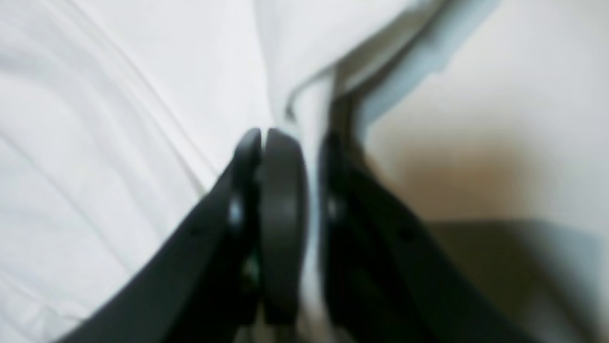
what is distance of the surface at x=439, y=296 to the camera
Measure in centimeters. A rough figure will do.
7
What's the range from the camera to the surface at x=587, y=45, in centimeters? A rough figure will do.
10
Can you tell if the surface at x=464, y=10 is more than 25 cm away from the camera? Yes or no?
no
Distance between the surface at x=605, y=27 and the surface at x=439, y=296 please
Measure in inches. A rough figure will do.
3
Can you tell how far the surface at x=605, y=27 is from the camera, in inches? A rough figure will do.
4
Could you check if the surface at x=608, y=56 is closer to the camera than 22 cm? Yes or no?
yes
